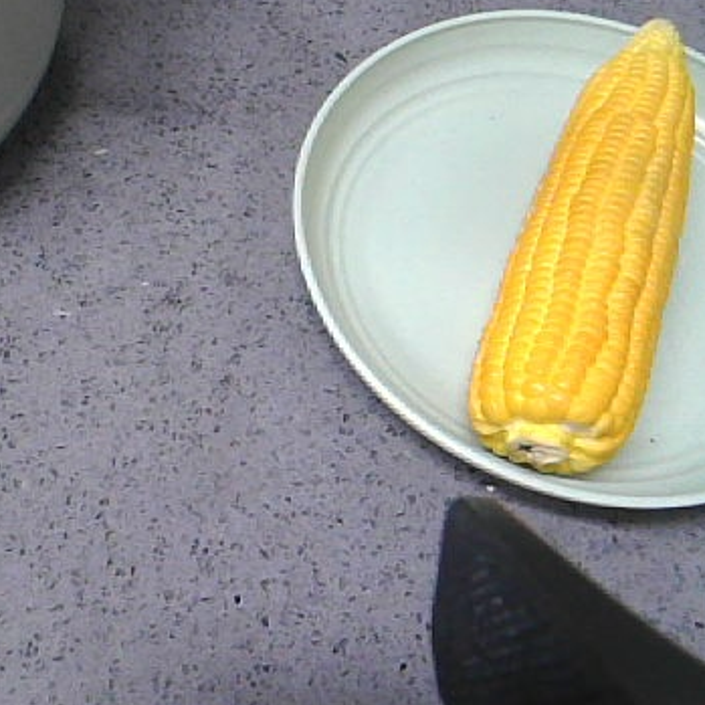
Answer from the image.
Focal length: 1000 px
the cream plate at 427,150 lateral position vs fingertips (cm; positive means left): -8.2
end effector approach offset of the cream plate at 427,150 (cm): 27.0
